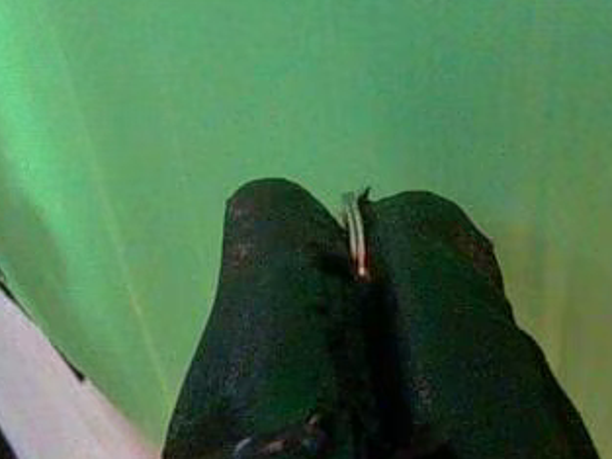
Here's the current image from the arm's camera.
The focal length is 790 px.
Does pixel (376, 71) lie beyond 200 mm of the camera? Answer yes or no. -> no
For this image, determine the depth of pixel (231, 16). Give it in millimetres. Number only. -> 117
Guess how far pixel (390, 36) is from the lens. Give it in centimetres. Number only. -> 9.6
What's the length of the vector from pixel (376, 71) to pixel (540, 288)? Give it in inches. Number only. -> 1.4
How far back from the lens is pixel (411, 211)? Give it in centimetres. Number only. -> 9.6
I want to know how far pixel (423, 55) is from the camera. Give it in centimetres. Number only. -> 9.4
